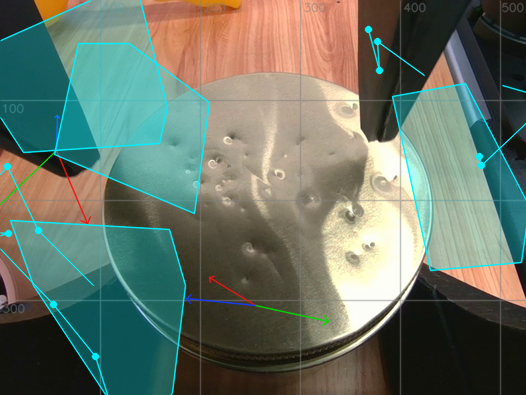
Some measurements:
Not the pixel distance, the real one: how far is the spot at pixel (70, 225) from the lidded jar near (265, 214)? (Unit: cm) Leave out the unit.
11.9
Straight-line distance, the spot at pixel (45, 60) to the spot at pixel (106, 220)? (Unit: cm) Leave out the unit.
4.0
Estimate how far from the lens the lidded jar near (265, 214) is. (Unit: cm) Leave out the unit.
8.4
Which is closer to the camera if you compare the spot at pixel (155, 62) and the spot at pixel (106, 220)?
spot at pixel (106, 220)
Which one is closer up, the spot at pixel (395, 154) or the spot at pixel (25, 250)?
spot at pixel (395, 154)
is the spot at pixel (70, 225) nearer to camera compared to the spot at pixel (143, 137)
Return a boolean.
false
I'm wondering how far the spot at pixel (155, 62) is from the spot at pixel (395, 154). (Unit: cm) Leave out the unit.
18.5
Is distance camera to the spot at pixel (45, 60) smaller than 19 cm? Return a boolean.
true
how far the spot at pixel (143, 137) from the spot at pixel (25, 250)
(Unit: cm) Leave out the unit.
10.1
